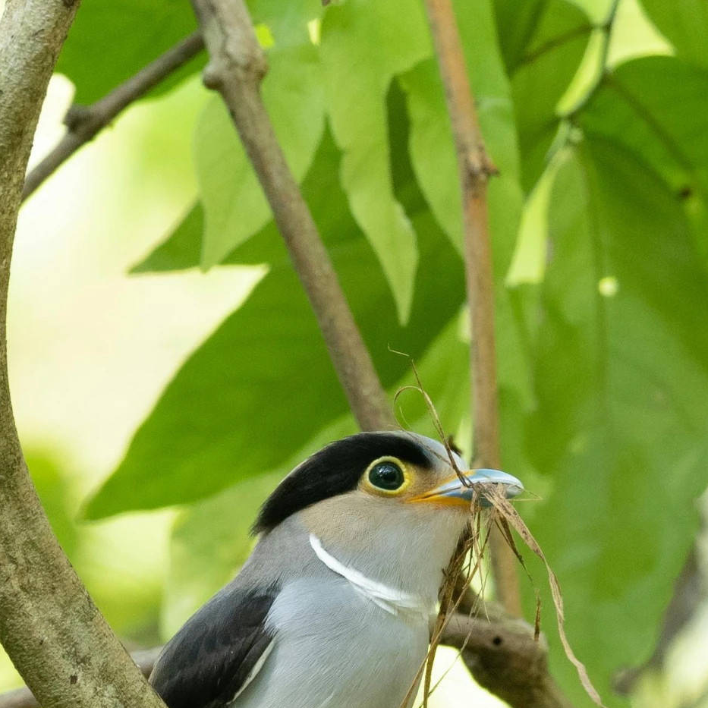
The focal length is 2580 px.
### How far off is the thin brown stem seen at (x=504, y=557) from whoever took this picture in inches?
21 inches

